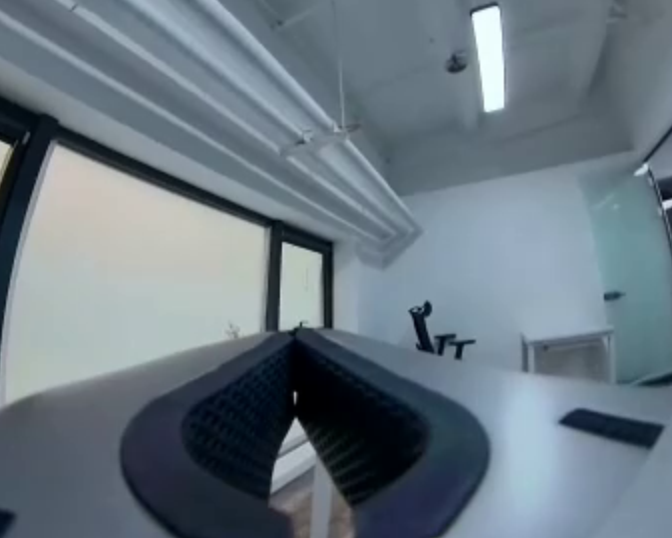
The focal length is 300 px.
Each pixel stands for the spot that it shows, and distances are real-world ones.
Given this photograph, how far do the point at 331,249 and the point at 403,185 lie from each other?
4.934 feet

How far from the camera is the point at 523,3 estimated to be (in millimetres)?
1745

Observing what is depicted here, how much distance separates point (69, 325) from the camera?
3.333 feet

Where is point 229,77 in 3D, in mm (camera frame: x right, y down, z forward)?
(-425, -769, 1003)

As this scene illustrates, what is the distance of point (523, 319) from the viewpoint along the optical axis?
3099mm

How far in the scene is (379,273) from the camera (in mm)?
3608

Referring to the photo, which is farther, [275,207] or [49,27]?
[275,207]

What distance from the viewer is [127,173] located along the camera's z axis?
121.8cm

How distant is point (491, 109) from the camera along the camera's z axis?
237.3 cm

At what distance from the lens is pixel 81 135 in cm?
95.0

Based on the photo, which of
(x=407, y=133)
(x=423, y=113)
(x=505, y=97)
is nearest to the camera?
(x=505, y=97)

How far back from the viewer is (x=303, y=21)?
1.825 meters

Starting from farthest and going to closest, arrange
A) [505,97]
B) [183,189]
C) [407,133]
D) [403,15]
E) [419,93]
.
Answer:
[407,133]
[419,93]
[505,97]
[403,15]
[183,189]

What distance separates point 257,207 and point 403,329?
239.5 cm

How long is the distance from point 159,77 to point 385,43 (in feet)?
6.728

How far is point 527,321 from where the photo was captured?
3.078 m

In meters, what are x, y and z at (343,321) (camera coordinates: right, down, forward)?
(0.069, 0.492, 2.942)

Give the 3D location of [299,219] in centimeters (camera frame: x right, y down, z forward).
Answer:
(-27.6, -37.2, 225.5)

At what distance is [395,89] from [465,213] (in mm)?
1649

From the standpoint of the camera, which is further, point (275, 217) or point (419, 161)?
point (419, 161)

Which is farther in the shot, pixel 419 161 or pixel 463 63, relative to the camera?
pixel 419 161

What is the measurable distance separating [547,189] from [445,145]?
1348 mm

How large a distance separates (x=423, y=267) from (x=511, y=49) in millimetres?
2506
